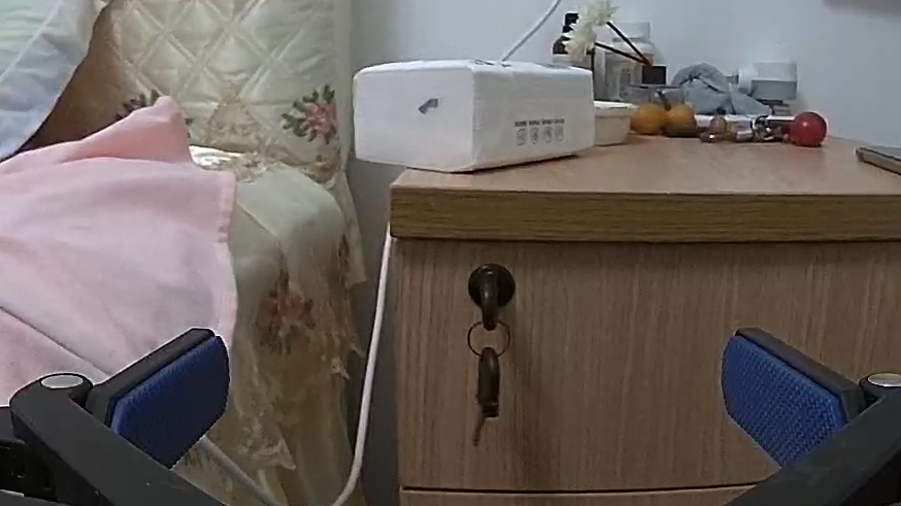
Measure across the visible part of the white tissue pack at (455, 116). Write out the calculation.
Actual size ≈ 15.2 cm
Endpoints: (353, 116), (594, 116)
Size in pixels = 594 - 353 = 241 px
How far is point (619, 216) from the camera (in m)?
0.356
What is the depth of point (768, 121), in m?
0.638
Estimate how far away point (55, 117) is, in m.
0.648
